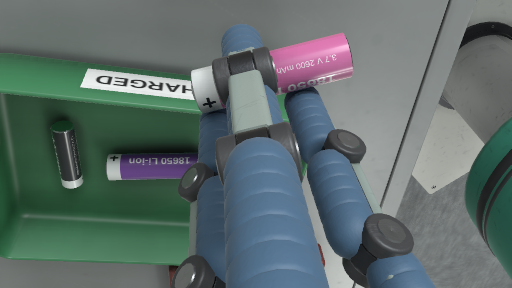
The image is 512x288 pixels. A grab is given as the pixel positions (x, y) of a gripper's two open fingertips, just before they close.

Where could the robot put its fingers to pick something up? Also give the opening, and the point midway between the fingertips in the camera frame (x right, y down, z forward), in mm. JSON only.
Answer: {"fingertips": [[42, 150], [98, 151]], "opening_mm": 36, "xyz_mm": [-128, 5, 302]}

